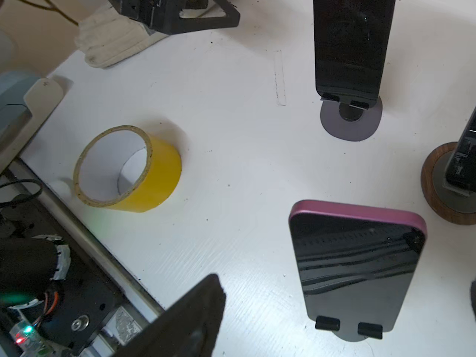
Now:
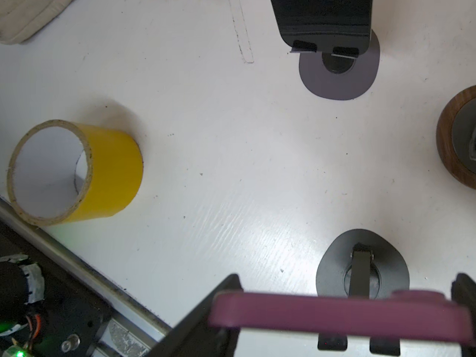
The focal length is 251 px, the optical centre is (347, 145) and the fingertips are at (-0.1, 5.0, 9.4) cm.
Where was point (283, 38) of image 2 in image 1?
[317, 88]
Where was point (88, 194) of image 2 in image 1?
[141, 185]
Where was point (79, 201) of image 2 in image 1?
[132, 189]
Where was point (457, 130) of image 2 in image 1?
[436, 172]
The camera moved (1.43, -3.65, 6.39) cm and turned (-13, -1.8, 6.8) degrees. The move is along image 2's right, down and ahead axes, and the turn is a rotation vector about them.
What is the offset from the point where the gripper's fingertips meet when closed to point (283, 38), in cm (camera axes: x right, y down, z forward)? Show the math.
In image 1: (317, 88)
Lens distortion: small
Corrected for the turn = (317, 88) rotated by (13, 1.8, -6.8) degrees = (312, 28)
Shift in x = 312 - 283 = 29 px
Pixels from centre = 312 - 347 = -35 px
Depth = (focal length * move right - pixels from centre * move ahead) / shift = (251 * 1.43 - (-35) * 6.39) / 29 = (358.93 - (-223.65)) / 29 = 582.58 / 29 = 20.1 cm
Right of the camera ≈ -5.1 cm
Down from the camera ≈ -8.0 cm
Offset = (right, down, depth) - fingertips = (-5.1, -8.0, 20.1) - (-0.1, 5.0, 9.4) = (-5.0, -13.0, 10.7) cm
Between the fingers? no
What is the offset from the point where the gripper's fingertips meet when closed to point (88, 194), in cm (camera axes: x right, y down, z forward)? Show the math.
In image 1: (141, 185)
Lens distortion: small
Corrected for the turn = (141, 185) rotated by (13, 1.8, -6.8) degrees = (160, 150)
Shift in x = 160 - 88 = 72 px
Pixels from centre = 160 - 347 = -187 px
Depth = (focal length * move right - pixels from centre * move ahead) / shift = (251 * 1.43 - (-187) * 6.39) / 72 = (358.93 - (-1194.93)) / 72 = 1553.86 / 72 = 21.6 cm
Right of the camera ≈ -22.4 cm
Down from the camera ≈ 4.0 cm
Offset = (right, down, depth) - fingertips = (-22.4, 4.0, 21.6) - (-0.1, 5.0, 9.4) = (-22.3, -1.0, 12.2) cm
Between the fingers? no
